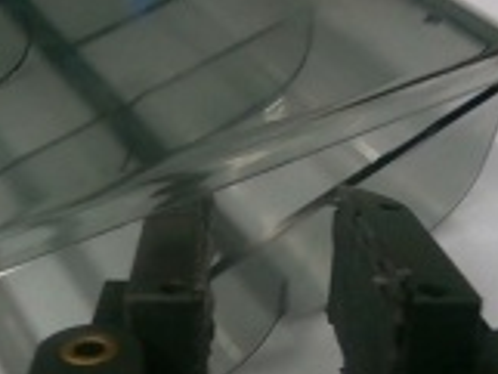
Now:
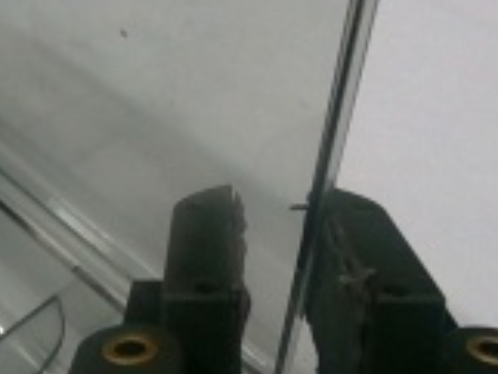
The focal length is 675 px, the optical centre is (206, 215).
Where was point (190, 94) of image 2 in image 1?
out of view
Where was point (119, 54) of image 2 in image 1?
out of view
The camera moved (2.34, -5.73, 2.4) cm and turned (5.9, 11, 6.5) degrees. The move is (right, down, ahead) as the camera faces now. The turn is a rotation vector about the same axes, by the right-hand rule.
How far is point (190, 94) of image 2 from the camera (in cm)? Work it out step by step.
Match in image 1: out of view, so can't triangulate
Depth ~ 9.6 cm
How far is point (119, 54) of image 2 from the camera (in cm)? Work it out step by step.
Match in image 1: out of view, so can't triangulate
Depth ~ 10.5 cm
